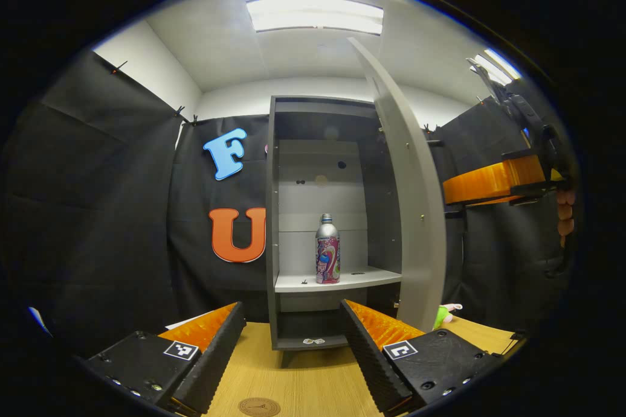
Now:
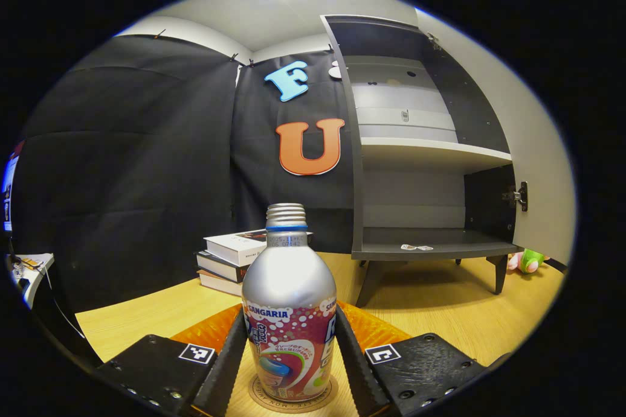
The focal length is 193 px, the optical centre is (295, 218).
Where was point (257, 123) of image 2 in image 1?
[192, 203]
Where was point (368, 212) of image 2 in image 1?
[285, 303]
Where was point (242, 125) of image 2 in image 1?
[178, 202]
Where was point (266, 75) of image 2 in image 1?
[205, 143]
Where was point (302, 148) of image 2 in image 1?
[232, 236]
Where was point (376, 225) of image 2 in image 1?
[292, 312]
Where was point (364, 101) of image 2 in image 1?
[289, 205]
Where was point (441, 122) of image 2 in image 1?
[356, 225]
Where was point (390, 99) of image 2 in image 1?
[312, 201]
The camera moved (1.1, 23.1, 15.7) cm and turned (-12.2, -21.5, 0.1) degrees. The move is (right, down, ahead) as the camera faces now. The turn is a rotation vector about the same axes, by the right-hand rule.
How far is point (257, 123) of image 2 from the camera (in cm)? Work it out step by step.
Same point in image 1: (192, 203)
Lens distortion: too large to triangulate
Depth ≈ 80.9 cm
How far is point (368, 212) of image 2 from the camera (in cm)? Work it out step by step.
Same point in image 1: (285, 303)
Lens distortion: too large to triangulate
Depth ≈ 50.6 cm
